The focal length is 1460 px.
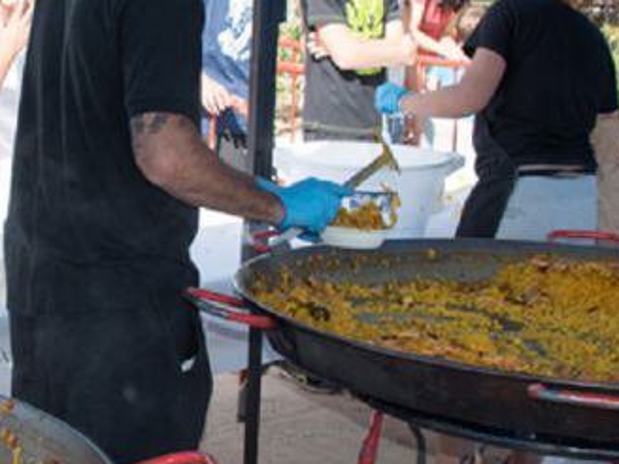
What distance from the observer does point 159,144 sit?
278 centimetres

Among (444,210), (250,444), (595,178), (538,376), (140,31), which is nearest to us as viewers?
(538,376)

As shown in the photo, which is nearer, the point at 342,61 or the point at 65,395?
the point at 65,395

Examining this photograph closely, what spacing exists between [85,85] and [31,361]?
25.1 inches

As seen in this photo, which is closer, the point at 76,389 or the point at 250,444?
the point at 76,389

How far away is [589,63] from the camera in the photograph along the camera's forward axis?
189 inches

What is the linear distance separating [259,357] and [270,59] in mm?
1414

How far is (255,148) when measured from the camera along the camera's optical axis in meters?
4.80

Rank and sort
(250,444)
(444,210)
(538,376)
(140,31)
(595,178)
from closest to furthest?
(538,376) < (140,31) < (250,444) < (595,178) < (444,210)

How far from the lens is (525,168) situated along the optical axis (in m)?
4.81

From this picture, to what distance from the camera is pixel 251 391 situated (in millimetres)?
4026

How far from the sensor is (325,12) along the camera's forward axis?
21.1 feet

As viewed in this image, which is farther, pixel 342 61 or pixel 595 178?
pixel 342 61

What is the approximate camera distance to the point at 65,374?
303 centimetres

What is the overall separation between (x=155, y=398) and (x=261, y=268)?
13.9 inches

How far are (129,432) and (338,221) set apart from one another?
0.69 m

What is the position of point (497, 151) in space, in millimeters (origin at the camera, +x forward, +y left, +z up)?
(4873, -603, 262)

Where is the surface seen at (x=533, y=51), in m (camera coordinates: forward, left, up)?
(4.77, -0.70, 0.57)

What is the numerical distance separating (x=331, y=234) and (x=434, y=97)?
1.71 metres

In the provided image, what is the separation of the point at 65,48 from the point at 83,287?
496mm

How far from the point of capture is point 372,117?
6.71 m

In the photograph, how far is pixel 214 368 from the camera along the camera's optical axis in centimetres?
467

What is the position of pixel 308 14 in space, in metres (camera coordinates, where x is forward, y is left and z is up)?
(6.48, 0.01, 0.96)
